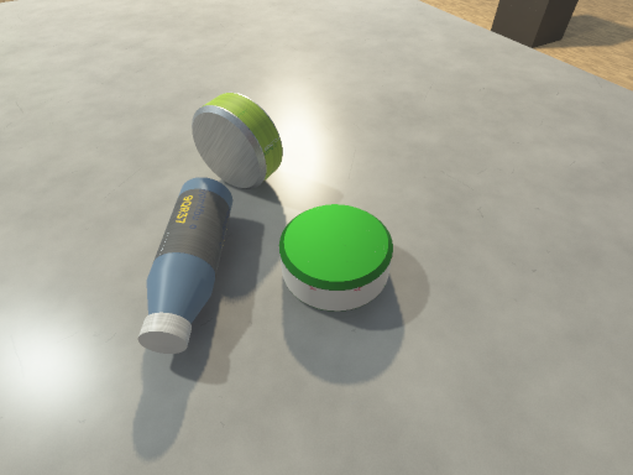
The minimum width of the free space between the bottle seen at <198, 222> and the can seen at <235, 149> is 3 cm.
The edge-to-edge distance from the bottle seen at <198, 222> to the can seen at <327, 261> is 5 cm.
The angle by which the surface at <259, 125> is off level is 48 degrees.
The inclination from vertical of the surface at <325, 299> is 0 degrees.
